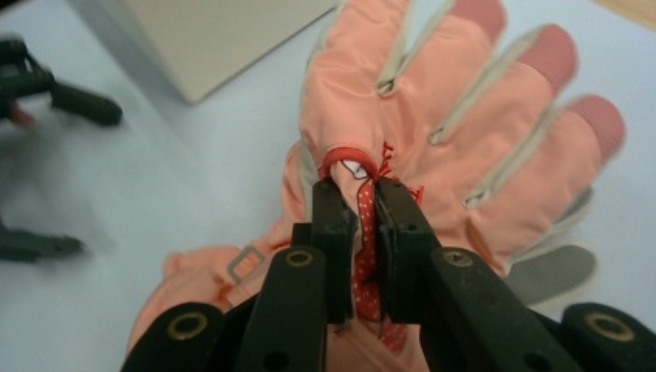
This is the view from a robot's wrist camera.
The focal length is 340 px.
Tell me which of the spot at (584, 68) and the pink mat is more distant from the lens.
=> not visible
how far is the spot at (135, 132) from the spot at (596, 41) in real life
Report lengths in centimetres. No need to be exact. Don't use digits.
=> thirty-four centimetres
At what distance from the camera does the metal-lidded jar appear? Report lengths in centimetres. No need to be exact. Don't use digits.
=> no metal-lidded jar in view
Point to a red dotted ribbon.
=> (365, 233)
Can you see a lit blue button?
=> no
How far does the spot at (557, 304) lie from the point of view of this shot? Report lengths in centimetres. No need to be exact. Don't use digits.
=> seventeen centimetres
